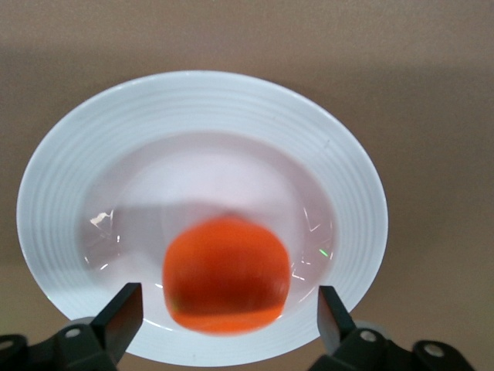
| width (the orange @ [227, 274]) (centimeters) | 8.1 |
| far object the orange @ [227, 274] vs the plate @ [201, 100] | orange |
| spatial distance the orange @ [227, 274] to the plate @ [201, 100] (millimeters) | 94 |
